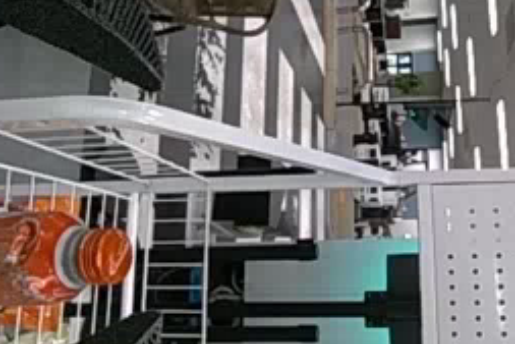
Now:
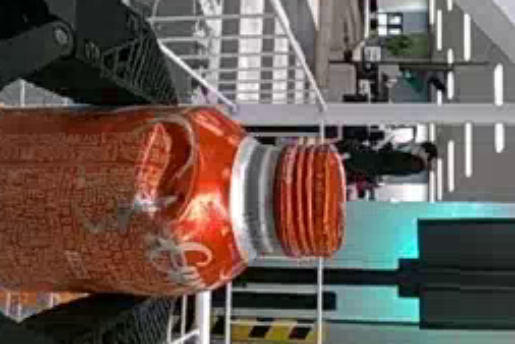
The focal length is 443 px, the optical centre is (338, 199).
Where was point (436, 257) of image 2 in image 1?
[401, 289]
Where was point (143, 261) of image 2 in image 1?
[11, 285]
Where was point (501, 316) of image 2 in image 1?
hidden
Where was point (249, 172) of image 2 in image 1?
[66, 243]
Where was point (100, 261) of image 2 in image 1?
out of view
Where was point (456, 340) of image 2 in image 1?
out of view
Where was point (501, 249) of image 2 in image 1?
hidden
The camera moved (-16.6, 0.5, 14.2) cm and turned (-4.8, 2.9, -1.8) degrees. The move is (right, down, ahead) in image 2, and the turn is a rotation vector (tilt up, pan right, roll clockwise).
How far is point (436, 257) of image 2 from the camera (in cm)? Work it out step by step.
Match in image 1: (401, 289)
Lens distortion: small
Without the rotation = (401, 289) rotated by (4.8, -2.9, 1.8) degrees = (375, 252)
Parallax in x = 375 - 436 = -61 px
Pixels from centre = 375 - 338 = 37 px
Depth = (focal length * move right - pixels from centre * move ahead) / parallax = (443 * (-16.6) - 37 * 14.2) / (-61) = (-7353.8 - 525.4) / (-61) = -7879.2 / (-61) = 129.2 cm
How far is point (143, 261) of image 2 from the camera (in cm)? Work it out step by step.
Match in image 1: (11, 285)
Lens distortion: small
Without the rotation = (11, 285) rotated by (4.8, -2.9, 1.8) degrees = (-23, 239)
Parallax in x = -23 - 143 = -166 px
Pixels from centre = -23 - 338 = -361 px
Depth = (focal length * move right - pixels from centre * move ahead) / parallax = (443 * (-16.6) - (-361) * 14.2) / (-166) = (-7353.8 - (-5126.2)) / (-166) = -2227.6 / (-166) = 13.4 cm
